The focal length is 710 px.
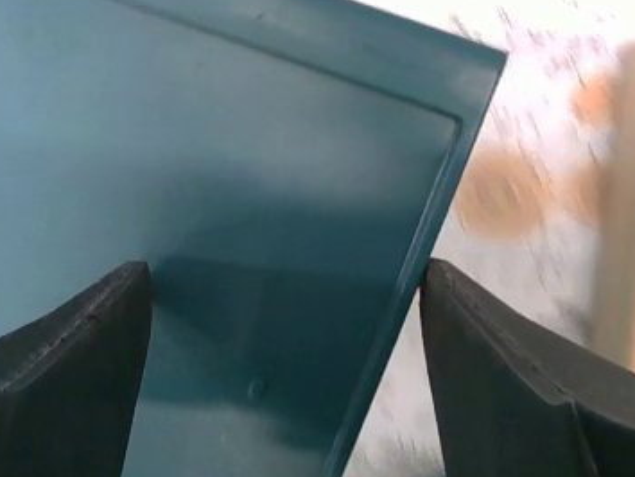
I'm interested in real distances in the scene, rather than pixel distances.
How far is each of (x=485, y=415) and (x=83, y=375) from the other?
57mm

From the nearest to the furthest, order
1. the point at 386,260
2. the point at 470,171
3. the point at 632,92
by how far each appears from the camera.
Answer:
the point at 386,260 < the point at 632,92 < the point at 470,171

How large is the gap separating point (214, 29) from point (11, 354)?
0.273 feet

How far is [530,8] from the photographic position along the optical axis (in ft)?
0.930

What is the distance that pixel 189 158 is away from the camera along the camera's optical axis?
152 mm

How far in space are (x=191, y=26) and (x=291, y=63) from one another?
0.90 inches

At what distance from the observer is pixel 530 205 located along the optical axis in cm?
30.0

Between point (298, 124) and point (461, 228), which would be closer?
point (298, 124)

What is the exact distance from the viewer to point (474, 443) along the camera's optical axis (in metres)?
0.109

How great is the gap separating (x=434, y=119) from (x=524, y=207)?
0.161 meters

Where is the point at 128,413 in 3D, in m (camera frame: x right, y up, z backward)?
(-0.034, -0.031, -0.128)

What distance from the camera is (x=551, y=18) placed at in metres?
0.284

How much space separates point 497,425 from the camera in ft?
0.319

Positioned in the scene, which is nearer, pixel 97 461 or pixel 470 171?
pixel 97 461

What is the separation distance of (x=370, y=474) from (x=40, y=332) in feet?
0.849

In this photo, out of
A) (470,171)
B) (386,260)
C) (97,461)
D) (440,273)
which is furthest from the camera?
(470,171)

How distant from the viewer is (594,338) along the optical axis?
302mm

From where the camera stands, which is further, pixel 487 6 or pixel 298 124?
pixel 487 6

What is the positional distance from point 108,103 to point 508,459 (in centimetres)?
10.6

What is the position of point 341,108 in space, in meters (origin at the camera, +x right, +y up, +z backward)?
(0.005, 0.028, -0.153)

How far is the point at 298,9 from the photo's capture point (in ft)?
0.485

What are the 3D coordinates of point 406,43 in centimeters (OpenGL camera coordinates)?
(1.9, 4.2, -15.0)

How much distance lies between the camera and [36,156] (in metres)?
0.150
